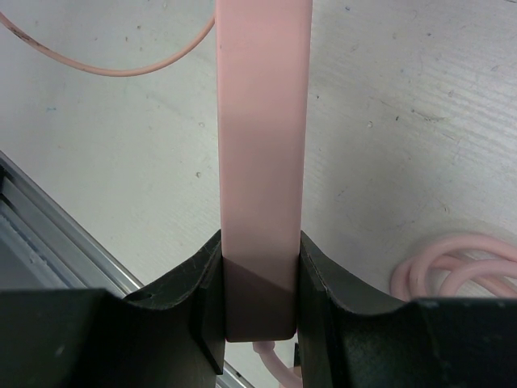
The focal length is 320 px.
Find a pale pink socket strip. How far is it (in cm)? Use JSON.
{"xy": [262, 34], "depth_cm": 9.3}
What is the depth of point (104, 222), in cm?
28.5
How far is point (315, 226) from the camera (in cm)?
19.5
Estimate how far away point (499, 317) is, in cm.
3.2
